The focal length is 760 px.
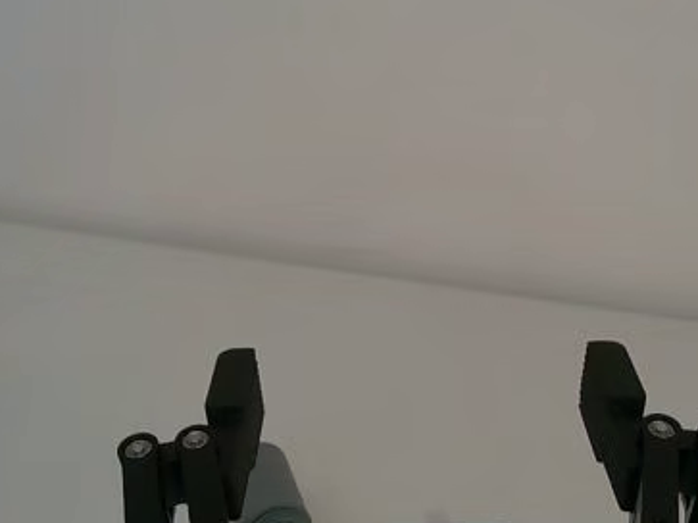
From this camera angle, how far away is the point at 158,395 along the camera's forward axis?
0.373m

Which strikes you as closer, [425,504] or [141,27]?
[425,504]

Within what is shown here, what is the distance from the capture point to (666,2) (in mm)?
365

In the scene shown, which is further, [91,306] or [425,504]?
[91,306]

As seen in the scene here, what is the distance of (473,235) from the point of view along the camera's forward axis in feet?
1.490

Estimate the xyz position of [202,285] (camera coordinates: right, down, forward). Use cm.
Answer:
(-8.7, 1.5, 45.7)

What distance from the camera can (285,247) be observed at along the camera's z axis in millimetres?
492

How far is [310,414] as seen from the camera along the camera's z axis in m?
0.362

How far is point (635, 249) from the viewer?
0.430 metres

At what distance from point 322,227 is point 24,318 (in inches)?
7.04

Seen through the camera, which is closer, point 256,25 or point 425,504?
point 425,504

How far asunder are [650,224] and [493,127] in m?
0.106

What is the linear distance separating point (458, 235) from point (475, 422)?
0.444ft

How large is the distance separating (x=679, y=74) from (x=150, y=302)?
0.313m

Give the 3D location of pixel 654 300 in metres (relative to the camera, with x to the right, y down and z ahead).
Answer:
(0.183, 0.024, 0.442)

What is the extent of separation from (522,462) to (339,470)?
0.083 metres

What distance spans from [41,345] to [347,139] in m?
0.202

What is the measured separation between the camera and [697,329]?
423 mm

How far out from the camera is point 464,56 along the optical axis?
403 mm

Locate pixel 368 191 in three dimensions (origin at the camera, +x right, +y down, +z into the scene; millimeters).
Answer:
(12, -42, 459)

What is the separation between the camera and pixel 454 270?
1.537 feet
